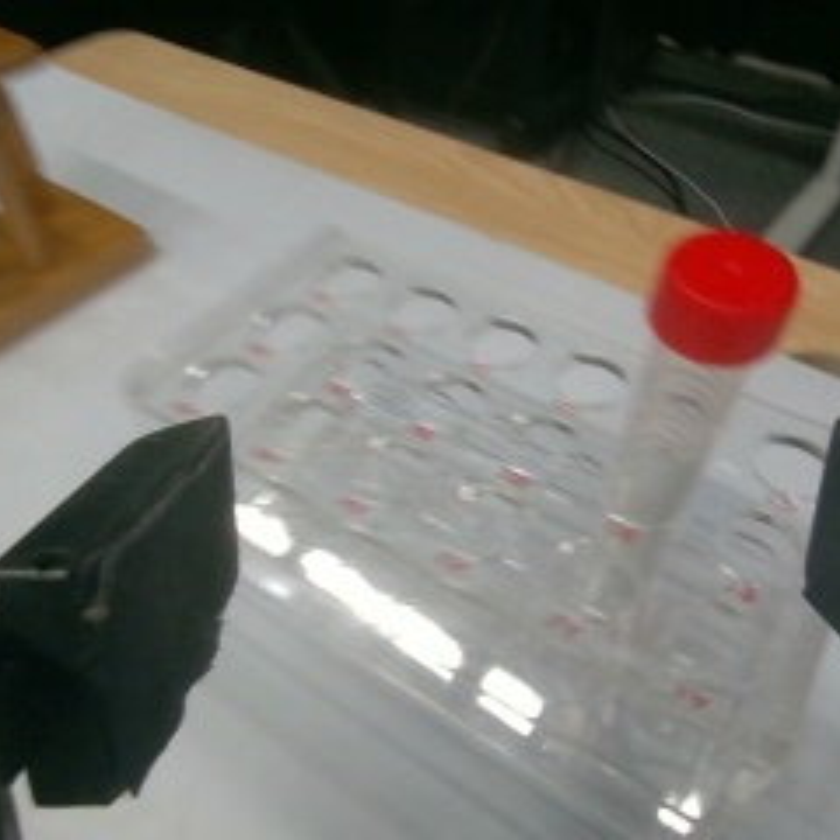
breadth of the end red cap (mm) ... 19
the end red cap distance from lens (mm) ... 111
